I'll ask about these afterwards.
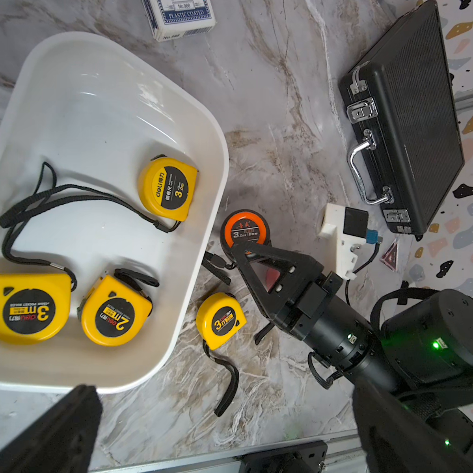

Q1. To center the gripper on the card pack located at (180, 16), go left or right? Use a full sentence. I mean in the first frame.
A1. The lateral correction needed for the card pack located at (180, 16) is to the left.

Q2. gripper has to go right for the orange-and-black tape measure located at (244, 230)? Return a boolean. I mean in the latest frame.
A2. True

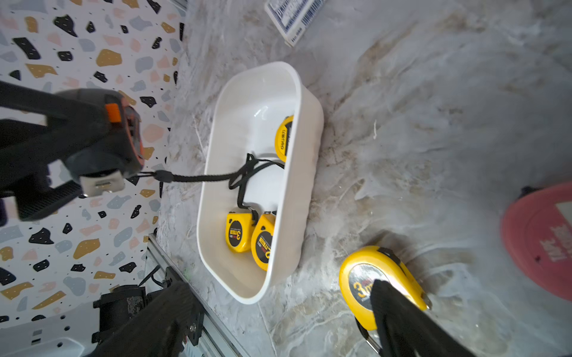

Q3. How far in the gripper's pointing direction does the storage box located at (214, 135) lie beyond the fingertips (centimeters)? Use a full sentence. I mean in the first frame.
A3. Looking down the gripper's axis, the fingertips are behind the storage box located at (214, 135) by 20.3 cm.

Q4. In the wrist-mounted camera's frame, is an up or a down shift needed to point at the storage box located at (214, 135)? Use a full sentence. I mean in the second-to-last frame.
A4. The gripper, to aim squarely at the storage box located at (214, 135), must move in the image up.

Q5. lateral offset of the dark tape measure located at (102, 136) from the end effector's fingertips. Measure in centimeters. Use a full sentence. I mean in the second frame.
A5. Measured sideways from the fingers, the position of the dark tape measure located at (102, 136) is 10.0 cm to the left.

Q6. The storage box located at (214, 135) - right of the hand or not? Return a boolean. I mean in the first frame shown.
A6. False

